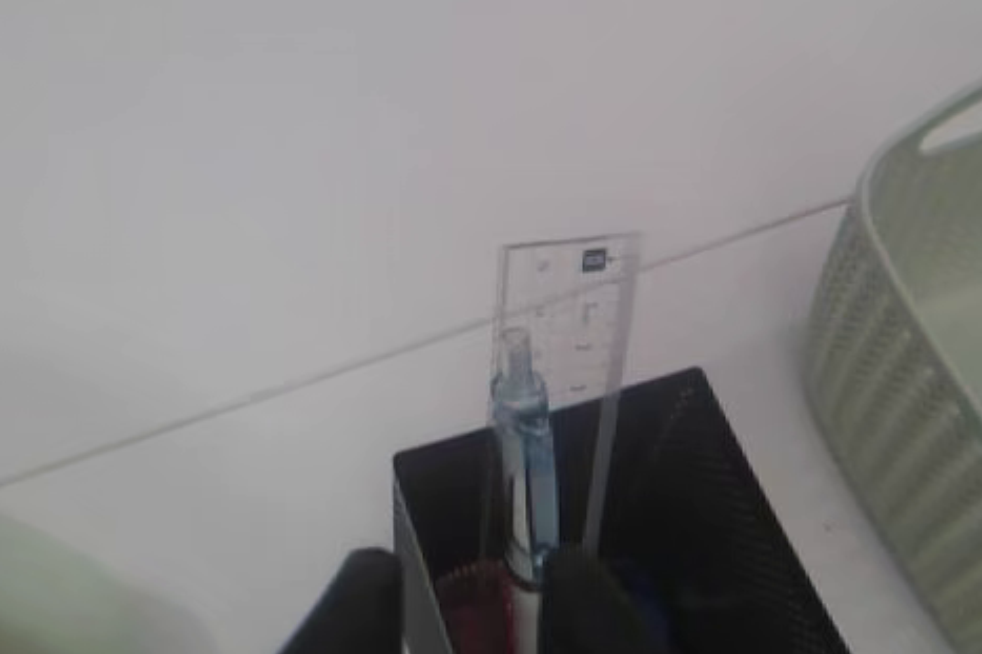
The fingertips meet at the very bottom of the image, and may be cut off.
Compare the basket at (968,312) and the pen holder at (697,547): which is nearer the fingertips?
Options: the basket | the pen holder
the pen holder
